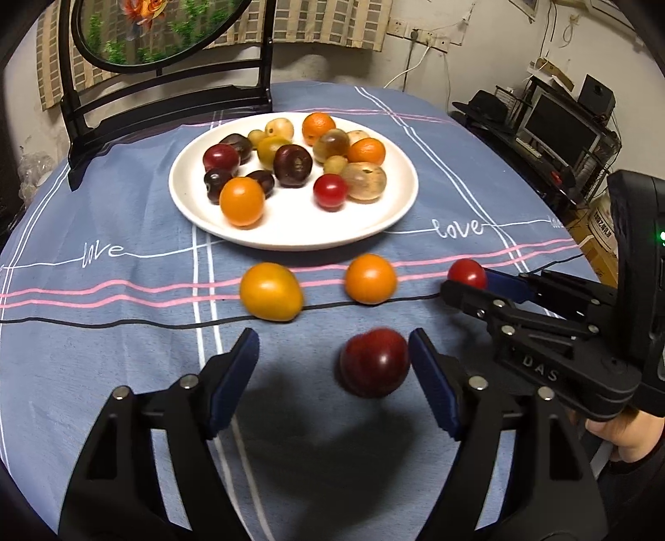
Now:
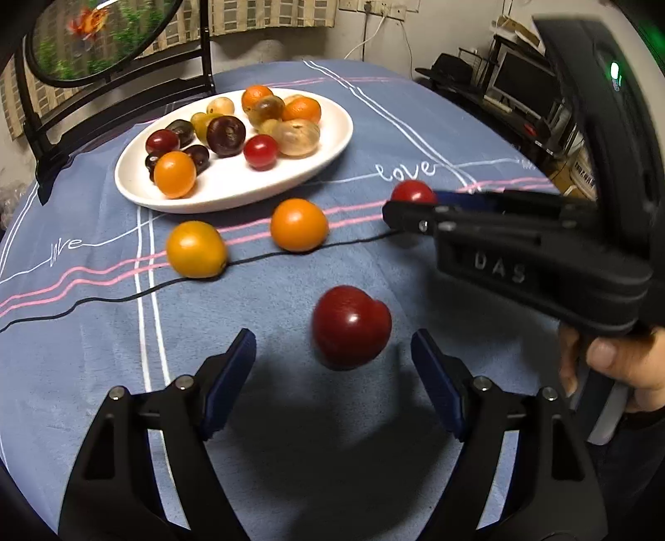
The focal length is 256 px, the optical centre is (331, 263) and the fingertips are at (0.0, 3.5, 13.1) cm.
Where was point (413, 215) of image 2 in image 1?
[473, 302]
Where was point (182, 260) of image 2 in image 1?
[261, 304]
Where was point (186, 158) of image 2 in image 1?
[255, 186]
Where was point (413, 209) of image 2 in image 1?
[473, 295]
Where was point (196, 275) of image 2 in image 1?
[269, 317]
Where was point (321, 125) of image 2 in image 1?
[385, 169]
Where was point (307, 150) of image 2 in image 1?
[374, 196]
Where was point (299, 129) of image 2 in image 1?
[369, 175]
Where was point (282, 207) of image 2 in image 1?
[359, 262]
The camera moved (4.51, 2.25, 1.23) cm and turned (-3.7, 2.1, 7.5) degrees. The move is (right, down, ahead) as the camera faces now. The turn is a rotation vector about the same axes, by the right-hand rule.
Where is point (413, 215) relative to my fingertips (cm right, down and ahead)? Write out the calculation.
Match in image 1: (473, 302)
Lens distortion: too large to triangulate
Depth: about 12.8 cm
Right of the camera: about 4.3 cm
Down from the camera: about -2.5 cm
Offset = (right, down, depth) - fingertips = (4.3, -2.5, 12.8) - (0.0, 3.5, 13.1) = (4.3, -6.0, -0.3) cm
Between the fingers? no
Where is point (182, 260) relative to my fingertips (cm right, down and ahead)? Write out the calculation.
Match in image 1: (261, 304)
Lens distortion: too large to triangulate
Depth: about 13.5 cm
Right of the camera: about -9.0 cm
Down from the camera: about -0.2 cm
Offset = (right, down, depth) - fingertips = (-9.0, -0.2, 13.5) - (0.0, 3.5, 13.1) = (-9.0, -3.7, 0.4) cm
Between the fingers? no
